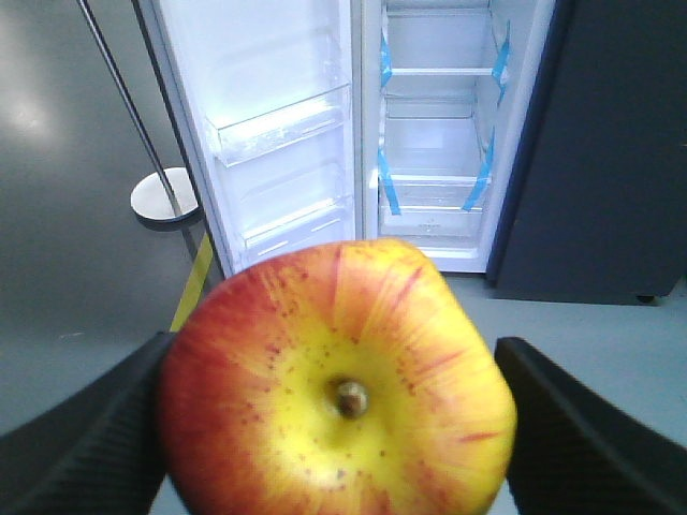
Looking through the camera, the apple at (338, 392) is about 10 cm away.
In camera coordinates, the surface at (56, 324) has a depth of 156 cm.
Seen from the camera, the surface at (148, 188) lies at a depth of 191 cm.
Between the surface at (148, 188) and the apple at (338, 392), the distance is 196 cm.
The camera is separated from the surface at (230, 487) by 9 cm.
